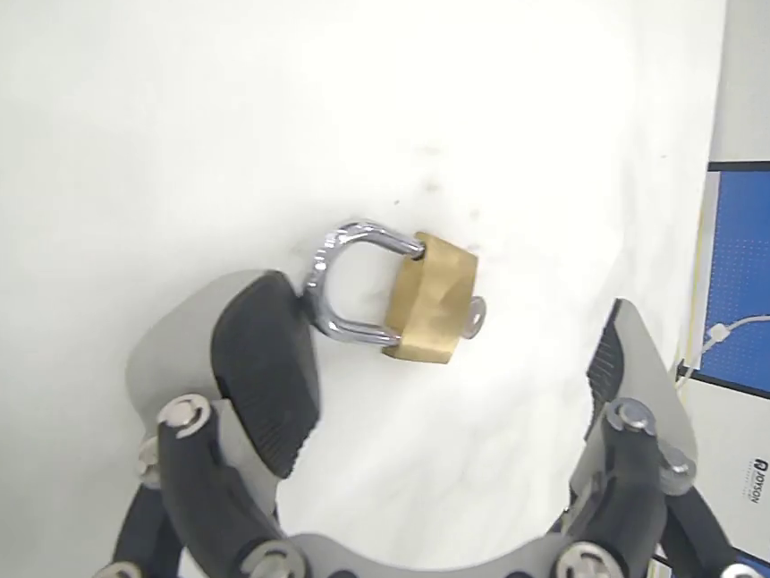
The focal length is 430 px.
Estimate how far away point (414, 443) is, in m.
0.193
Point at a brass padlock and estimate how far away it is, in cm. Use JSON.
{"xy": [435, 307], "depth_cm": 16.1}
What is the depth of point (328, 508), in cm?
16.4
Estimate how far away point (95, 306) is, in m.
0.095
